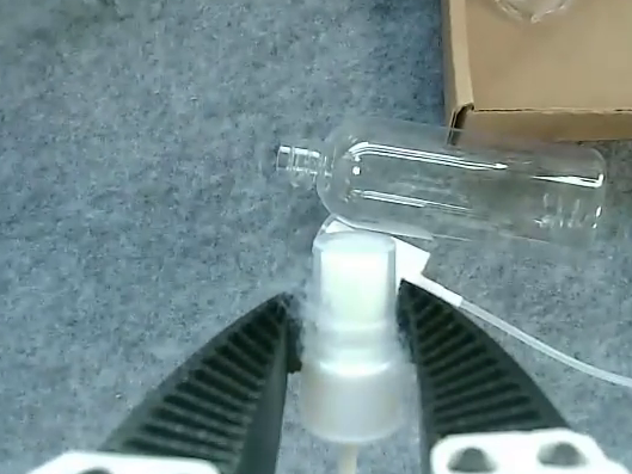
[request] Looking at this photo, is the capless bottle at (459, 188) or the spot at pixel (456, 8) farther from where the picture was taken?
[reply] capless bottle at (459, 188)
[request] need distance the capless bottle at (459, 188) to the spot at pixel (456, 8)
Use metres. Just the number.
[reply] 0.067
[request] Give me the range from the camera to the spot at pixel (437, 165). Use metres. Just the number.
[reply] 0.214
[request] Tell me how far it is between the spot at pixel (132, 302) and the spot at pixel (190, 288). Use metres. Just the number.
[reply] 0.025
